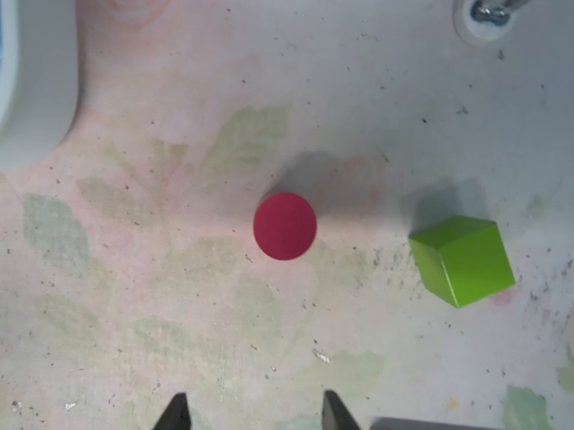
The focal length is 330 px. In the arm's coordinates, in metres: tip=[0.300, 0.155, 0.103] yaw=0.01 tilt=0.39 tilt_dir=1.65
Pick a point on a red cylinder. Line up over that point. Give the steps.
Red cylinder: pixel (284, 226)
Where the gripper would land: (255, 303)
Gap right in the image ≈ 0.013 m
Gap up in the image ≈ 0.044 m
Image right, in the arm's axes = (cos(yaw), sin(yaw)) = (cos(0.01), sin(0.01)) = (1.000, 0.010)
Image up, in the arm's axes = (-sin(yaw), cos(yaw)) = (-0.010, 1.000)
Move = gap right × image right + gap up × image up = 0.013 × (1.000, 0.010) + 0.044 × (-0.010, 1.000) = (0.013, 0.044) m
New position = tip + move = (0.300, 0.155) + (0.013, 0.044) = (0.313, 0.199) m
Distance to move = √(0.013² + 0.044²) = 0.046 m
Lined up before moving (within 0.02 m)? 0.046 ≥ 0.02, so no
